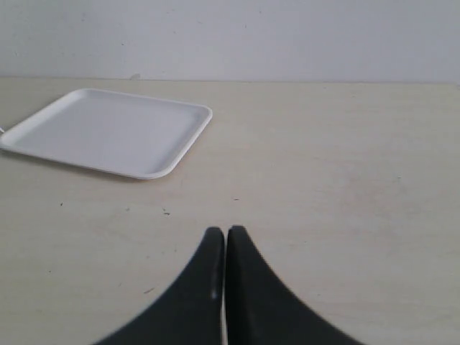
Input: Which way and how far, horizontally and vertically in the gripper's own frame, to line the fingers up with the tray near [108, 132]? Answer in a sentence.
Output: The in-plane displacement from the gripper axis to the tray near [108, 132] amounts to 6.7 inches to the left and 2.9 inches down.
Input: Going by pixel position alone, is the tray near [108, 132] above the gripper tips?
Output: Yes.
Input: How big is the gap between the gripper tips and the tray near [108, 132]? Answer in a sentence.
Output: The distance separating the tray near [108, 132] from the fingertips is 17.4 inches.
